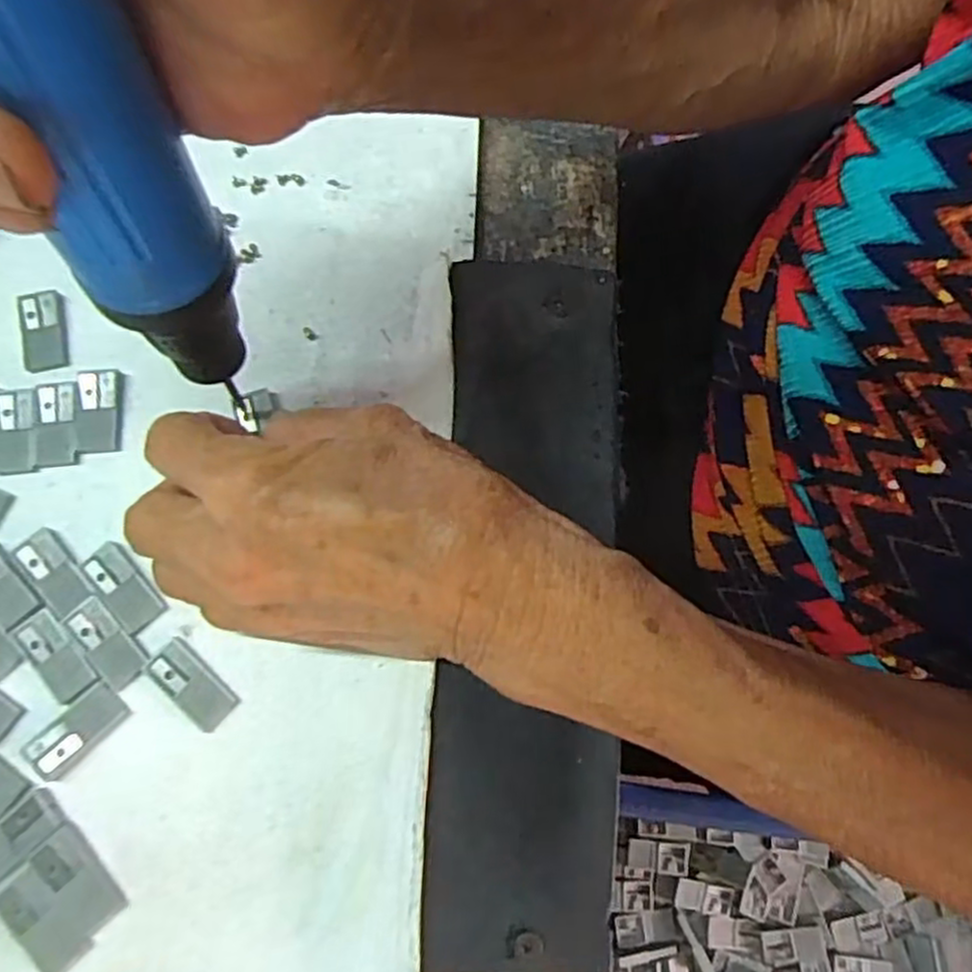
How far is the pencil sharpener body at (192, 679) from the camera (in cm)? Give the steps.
Edges: (159, 651), (224, 720)
True size ~ 2.8 cm
Size in pixels = sqrt((224 - 159)**2 + (720 - 651)**2) = 95 px
Focal length ~ 730 px
Distance = focal length * true size / size in pixels = 730 * 2.8 / 95 = 21.5 cm
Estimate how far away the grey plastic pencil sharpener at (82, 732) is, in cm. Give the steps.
Edges: (33, 770), (118, 694)
True size ~ 3.3 cm
Size in pixels = sqrt((118 - 33)**2 + (770 - 694)**2) = 114 px
Distance = focal length * true size / size in pixels = 730 * 3.3 / 114 = 21.1 cm
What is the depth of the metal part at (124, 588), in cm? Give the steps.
Edges: (95, 551), (150, 623)
True size ~ 2.8 cm
Size in pixels = sqrt((150 - 95)**2 + (623 - 551)**2) = 91 px
Distance = focal length * true size / size in pixels = 730 * 2.8 / 91 = 22.5 cm
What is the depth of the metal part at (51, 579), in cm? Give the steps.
Edges: (29, 537), (78, 606)
True size ~ 2.6 cm
Size in pixels = sqrt((78 - 29)**2 + (606 - 537)**2) = 85 px
Distance = focal length * true size / size in pixels = 730 * 2.6 / 85 = 22.3 cm
